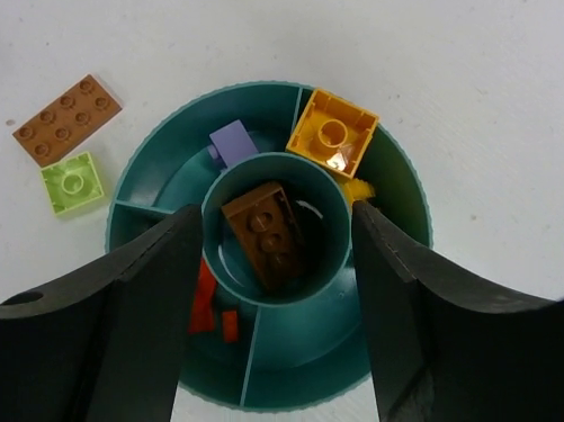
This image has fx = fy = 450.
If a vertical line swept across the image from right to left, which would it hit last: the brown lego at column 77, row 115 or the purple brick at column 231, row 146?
the brown lego
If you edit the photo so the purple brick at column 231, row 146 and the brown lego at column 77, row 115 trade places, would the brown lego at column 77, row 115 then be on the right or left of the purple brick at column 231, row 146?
right
